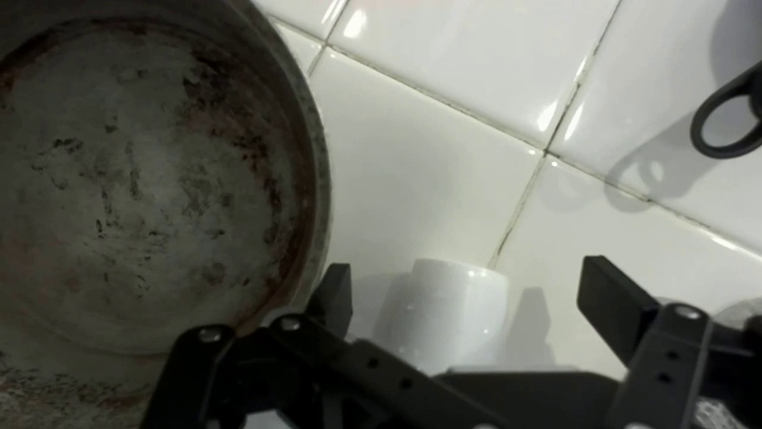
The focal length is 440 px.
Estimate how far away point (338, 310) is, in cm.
13.2
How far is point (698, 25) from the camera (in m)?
0.20
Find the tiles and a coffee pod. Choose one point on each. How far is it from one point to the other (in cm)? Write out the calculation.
Tiles: pixel (416, 179), depth ≈ 19.3 cm
Coffee pod: pixel (447, 313), depth ≈ 18.3 cm
Offset across the image ≈ 5.8 cm
Depth offset = 19.3 - 18.3 = 1.0 cm
Straight-line distance = sqrt(offset across the image^2 + depth offset^2) = sqrt(5.8^2 + 1.0^2) = 5.9 cm
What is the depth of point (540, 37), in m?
0.20
